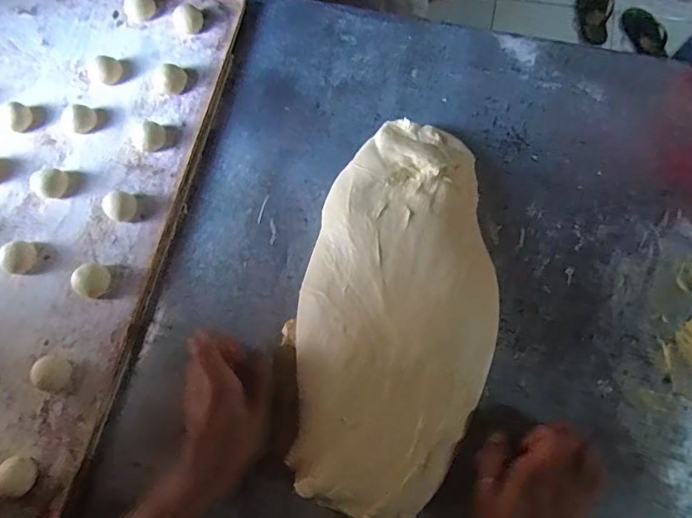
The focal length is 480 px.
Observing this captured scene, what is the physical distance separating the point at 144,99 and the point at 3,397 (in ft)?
1.119

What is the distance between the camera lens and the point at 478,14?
5.553 ft

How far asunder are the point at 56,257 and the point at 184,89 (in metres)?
0.231

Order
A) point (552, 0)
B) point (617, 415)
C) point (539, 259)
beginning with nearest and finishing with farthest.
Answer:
point (617, 415) → point (539, 259) → point (552, 0)

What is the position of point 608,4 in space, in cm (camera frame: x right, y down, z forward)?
(94.3, -91.7, 171.0)

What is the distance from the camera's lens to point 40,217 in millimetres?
506

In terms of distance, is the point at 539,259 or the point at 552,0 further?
the point at 552,0

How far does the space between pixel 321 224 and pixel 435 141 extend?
0.148m

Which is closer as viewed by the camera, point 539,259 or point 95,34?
point 539,259

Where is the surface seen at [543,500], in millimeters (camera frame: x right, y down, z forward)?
(157, 193, 384)

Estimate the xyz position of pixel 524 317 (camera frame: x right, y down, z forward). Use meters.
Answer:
(0.176, 0.058, 0.473)

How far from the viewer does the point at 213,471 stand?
1.314ft

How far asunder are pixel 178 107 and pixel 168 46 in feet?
0.292

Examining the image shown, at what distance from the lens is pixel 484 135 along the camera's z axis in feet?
1.729

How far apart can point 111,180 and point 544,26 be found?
5.533 ft

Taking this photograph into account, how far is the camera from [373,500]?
1.330ft

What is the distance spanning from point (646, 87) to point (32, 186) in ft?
2.252

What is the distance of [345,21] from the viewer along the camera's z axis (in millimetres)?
578

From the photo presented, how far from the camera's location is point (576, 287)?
1.570 feet

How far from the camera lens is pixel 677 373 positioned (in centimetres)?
44.3

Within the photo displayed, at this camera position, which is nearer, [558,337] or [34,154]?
[558,337]

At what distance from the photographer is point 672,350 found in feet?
1.475

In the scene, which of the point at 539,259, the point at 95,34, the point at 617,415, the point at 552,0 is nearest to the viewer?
the point at 617,415
